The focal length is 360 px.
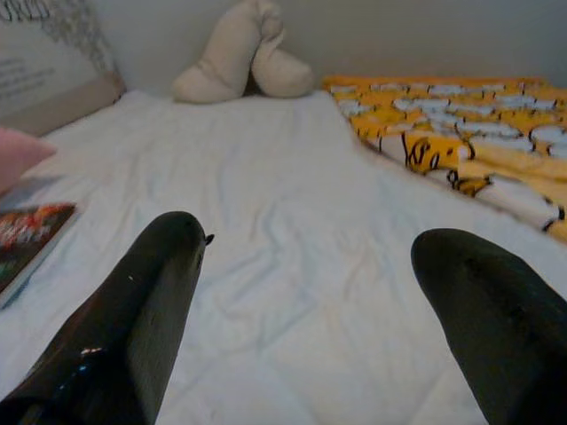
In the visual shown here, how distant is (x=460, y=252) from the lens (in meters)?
0.082

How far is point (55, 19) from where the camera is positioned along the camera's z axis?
3.560 feet

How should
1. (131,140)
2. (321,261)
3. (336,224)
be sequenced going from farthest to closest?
(131,140)
(336,224)
(321,261)

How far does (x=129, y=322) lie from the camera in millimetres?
60

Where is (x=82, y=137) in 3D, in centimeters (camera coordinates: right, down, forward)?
(-48.7, -18.0, 87.3)

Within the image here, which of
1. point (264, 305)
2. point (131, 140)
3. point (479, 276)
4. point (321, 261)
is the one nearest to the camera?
point (479, 276)

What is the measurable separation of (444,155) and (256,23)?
2.772 feet

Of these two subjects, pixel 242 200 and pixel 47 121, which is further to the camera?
pixel 47 121

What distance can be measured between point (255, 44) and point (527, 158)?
91.2 centimetres

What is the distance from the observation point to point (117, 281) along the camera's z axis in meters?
0.068

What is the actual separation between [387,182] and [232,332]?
1.290 ft

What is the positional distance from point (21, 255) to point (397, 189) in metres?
0.529

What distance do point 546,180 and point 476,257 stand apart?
0.583m

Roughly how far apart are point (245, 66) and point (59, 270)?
0.983 metres

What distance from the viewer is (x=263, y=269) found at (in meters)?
0.418

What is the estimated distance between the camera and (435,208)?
1.766 feet

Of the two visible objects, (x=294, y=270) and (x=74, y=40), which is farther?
(x=74, y=40)

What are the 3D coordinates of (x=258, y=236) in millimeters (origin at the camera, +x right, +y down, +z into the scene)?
(-32, 32, 478)

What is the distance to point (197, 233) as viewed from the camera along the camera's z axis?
0.102 metres

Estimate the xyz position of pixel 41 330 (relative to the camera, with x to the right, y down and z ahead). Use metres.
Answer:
(-0.229, 0.112, 0.344)

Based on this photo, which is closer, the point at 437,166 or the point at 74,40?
the point at 437,166

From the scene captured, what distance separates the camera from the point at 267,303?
371 mm

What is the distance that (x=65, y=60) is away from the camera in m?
1.074
